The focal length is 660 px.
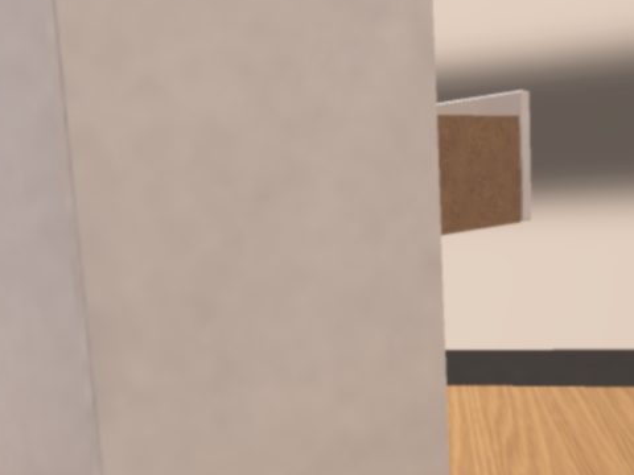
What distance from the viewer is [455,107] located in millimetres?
598

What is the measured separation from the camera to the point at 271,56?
362 millimetres

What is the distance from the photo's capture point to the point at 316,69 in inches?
15.11

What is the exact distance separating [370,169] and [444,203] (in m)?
0.099

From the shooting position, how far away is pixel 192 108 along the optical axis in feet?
1.084

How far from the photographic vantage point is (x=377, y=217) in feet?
1.382

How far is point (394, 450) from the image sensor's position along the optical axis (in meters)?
0.440

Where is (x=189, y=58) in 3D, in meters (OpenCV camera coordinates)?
(-0.064, -0.090, 0.329)

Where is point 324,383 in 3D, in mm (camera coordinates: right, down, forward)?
(4, 88, 397)

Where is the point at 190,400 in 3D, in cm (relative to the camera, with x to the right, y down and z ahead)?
(-6.5, 8.5, 33.5)

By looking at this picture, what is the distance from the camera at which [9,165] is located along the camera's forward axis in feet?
1.151

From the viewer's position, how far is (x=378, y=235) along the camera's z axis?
16.65 inches

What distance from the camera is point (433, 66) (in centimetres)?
45.2
